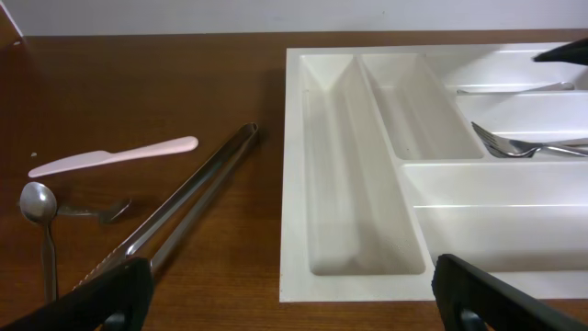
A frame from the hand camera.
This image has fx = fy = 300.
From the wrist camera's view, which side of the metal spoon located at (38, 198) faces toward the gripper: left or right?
right
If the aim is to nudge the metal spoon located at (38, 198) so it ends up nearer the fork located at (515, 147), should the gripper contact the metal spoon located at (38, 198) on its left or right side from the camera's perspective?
left
